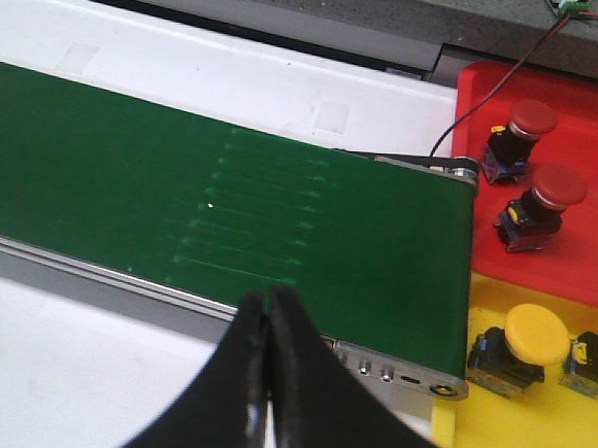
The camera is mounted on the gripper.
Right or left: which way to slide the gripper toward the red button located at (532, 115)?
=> I'm going with right.
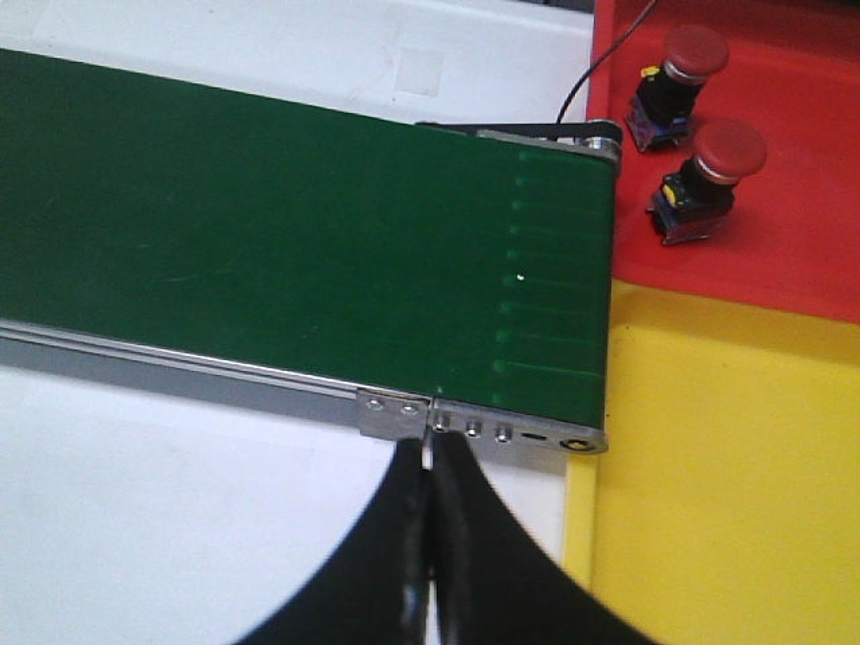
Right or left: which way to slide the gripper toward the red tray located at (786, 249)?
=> I'm going with right.
